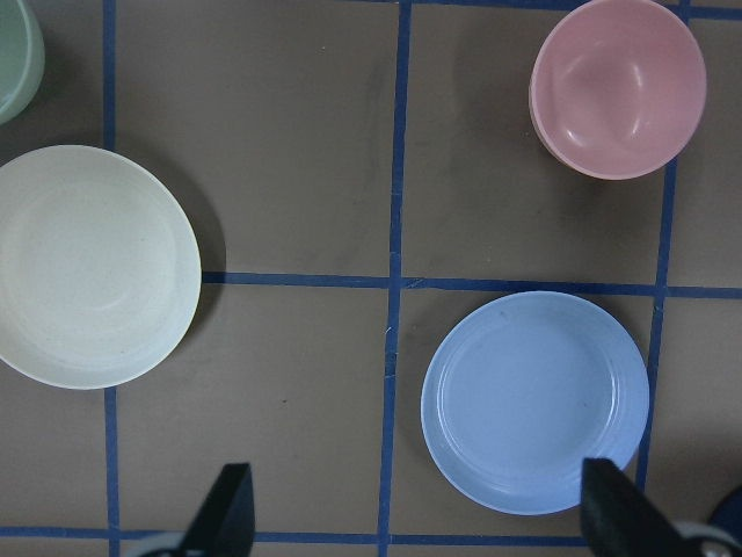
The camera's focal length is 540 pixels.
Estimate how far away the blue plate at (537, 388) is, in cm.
47.0
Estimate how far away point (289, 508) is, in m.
0.495
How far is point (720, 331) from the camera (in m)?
0.491
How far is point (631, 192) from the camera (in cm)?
47.5
